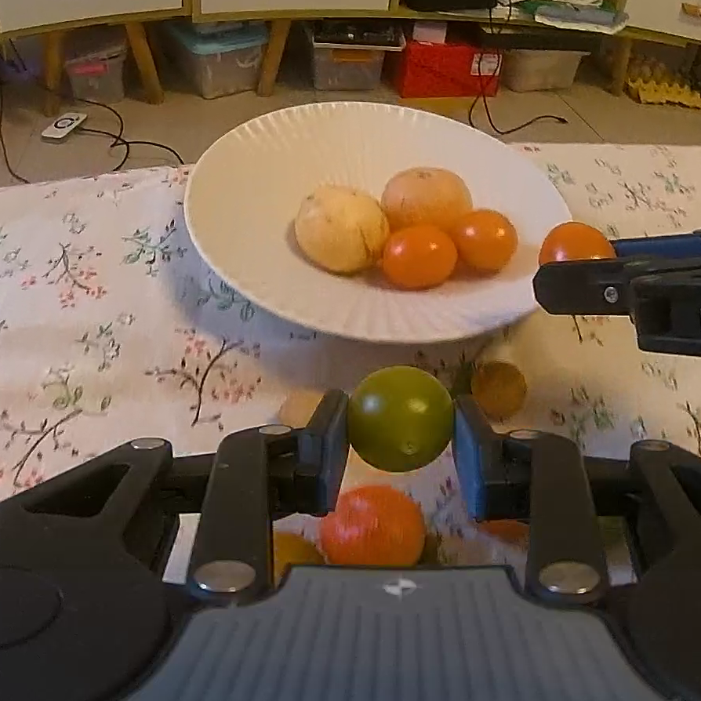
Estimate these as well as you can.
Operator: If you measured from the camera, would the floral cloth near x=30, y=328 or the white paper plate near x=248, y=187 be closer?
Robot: The floral cloth, by the look of it.
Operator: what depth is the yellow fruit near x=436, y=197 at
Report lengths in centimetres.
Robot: It's roughly 31.4 centimetres from the lens.
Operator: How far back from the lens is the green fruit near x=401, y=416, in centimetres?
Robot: Somewhere near 14.1 centimetres.
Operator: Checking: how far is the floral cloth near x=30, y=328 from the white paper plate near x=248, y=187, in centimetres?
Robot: They're about 14.6 centimetres apart.
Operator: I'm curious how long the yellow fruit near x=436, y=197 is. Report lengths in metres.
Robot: It comes to about 0.050 metres.
